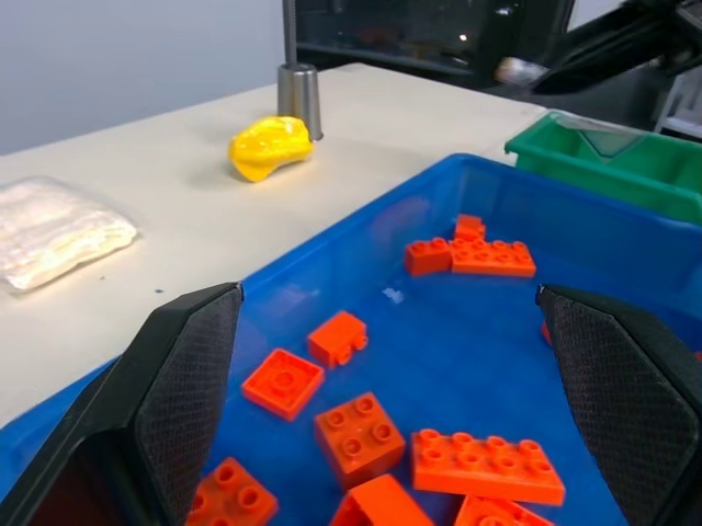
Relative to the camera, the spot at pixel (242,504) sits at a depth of 170 mm.
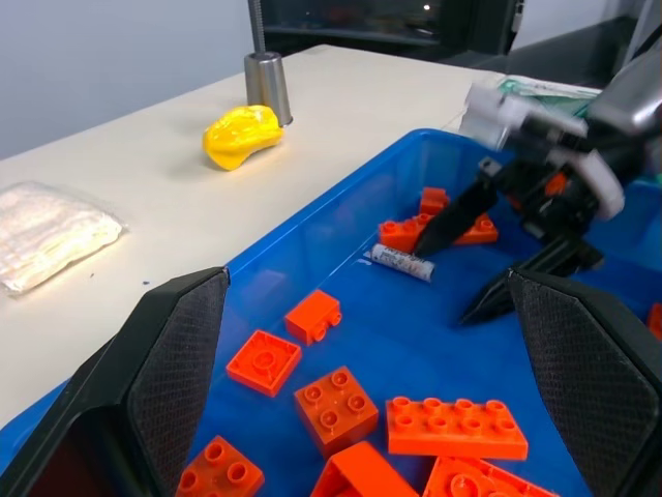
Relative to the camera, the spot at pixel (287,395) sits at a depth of 219 mm.
